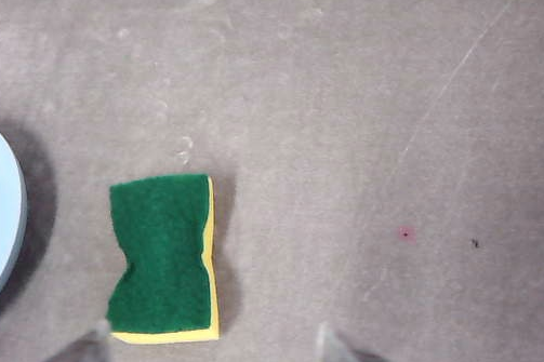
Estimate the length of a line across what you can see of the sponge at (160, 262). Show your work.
Real size ≈ 10.2 cm
Edges: (157, 177), (163, 342)
Size in pixels = √((163 − 157)² + (342 − 177)²) = 165 px
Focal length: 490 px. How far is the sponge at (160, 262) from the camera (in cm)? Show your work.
Distance = focal length × real size ÷ size in pixels = 490 × 10.2 ÷ 165 = 30.3 cm
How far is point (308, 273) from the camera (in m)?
0.301
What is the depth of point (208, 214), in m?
0.305
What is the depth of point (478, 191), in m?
0.288
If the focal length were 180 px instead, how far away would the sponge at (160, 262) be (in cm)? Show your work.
Distance = focal length × real size ÷ size in pixels = 180 × 10.2 ÷ 165 = 11.1 cm
